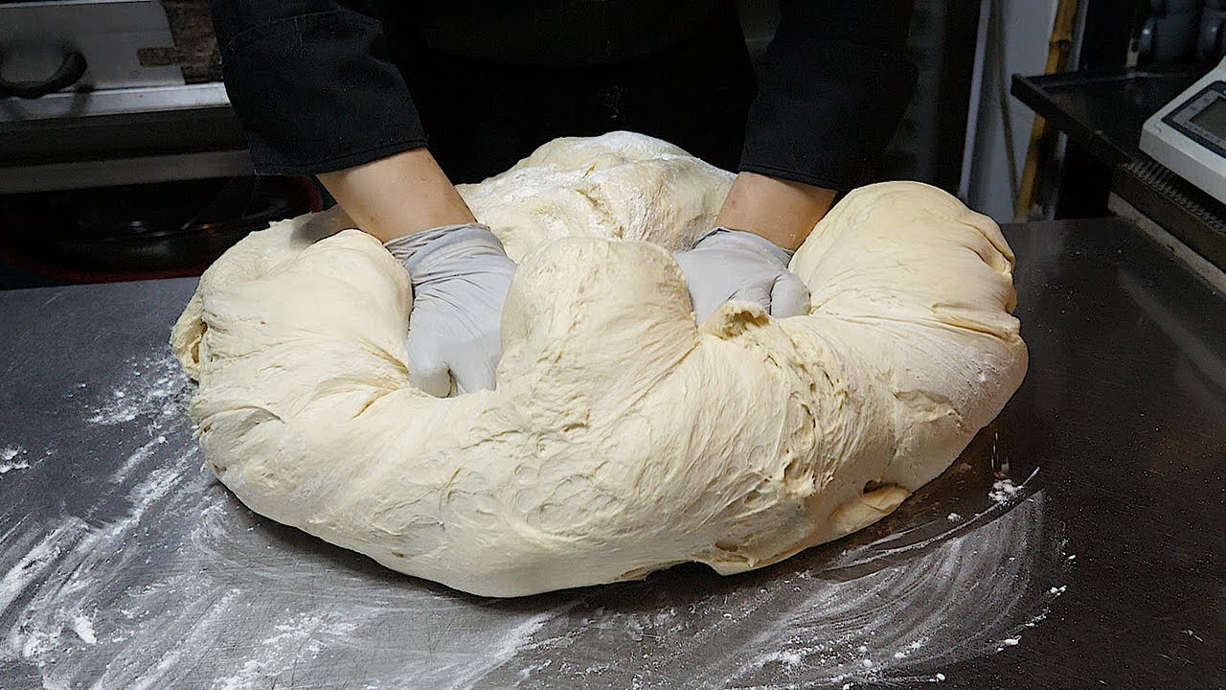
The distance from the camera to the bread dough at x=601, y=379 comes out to 0.76m.
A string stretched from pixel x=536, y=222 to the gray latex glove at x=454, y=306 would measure 0.13m.
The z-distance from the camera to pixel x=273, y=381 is 0.81m.
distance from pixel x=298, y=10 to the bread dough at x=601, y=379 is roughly 0.37m
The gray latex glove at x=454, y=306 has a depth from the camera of 0.87m.
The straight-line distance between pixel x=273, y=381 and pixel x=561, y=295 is 0.18m.
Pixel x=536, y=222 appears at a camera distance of 0.98m.
